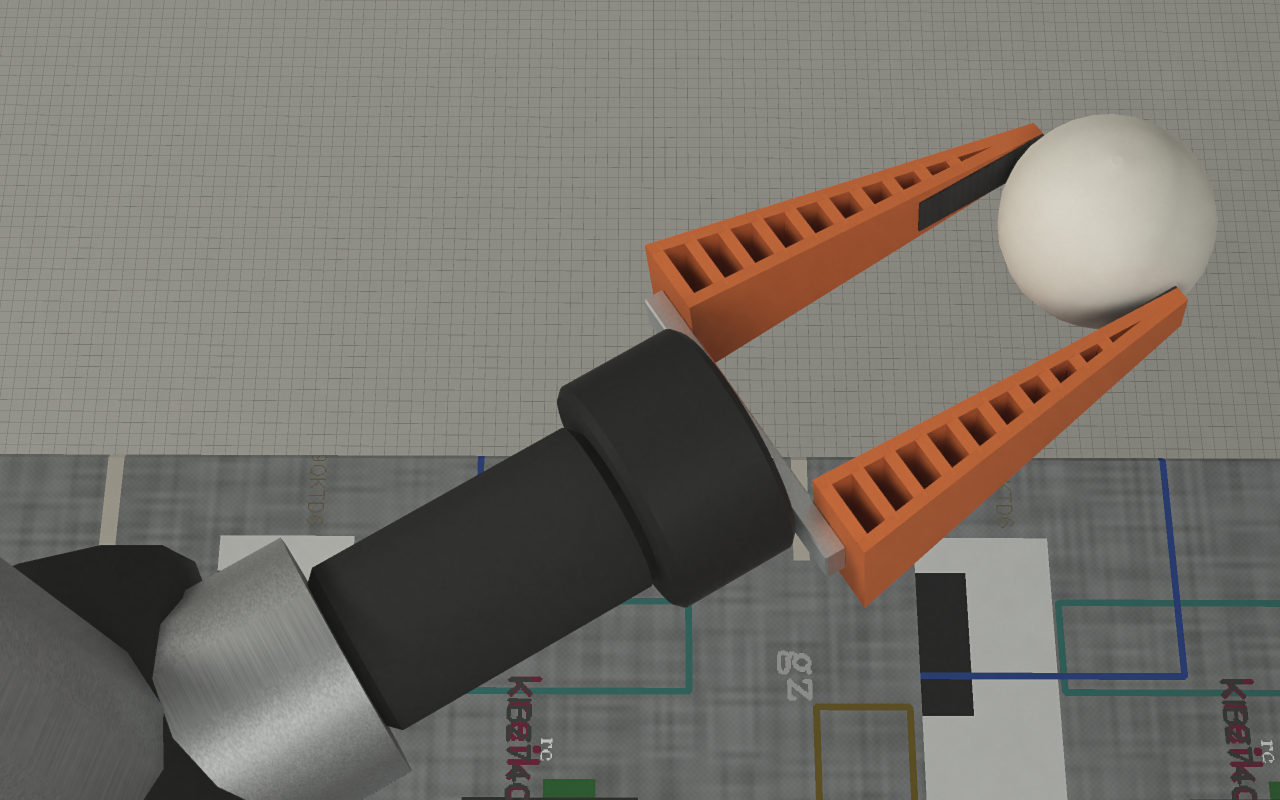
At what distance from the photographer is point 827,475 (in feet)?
1.615

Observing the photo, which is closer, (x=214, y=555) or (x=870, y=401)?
(x=214, y=555)

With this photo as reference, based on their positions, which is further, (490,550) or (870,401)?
(870,401)

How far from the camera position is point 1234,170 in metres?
1.551

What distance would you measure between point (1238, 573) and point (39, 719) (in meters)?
0.511

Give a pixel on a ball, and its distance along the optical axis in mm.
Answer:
[1106,218], 510 mm

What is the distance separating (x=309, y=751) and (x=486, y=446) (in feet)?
3.266

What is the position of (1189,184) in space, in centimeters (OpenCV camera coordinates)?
(14.0, -5.5, 51.6)

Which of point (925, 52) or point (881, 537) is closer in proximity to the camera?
point (881, 537)

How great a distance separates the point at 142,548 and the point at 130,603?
0.018m

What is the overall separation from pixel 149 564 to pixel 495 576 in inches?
3.28

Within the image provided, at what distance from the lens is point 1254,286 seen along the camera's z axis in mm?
1514

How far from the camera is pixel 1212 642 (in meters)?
0.770

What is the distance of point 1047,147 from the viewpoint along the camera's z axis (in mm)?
526

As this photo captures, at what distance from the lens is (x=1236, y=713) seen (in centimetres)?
76.0

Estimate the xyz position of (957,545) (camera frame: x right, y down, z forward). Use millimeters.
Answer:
(123, 56, 784)

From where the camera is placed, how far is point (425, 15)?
1602 millimetres

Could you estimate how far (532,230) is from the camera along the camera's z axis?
1529 mm
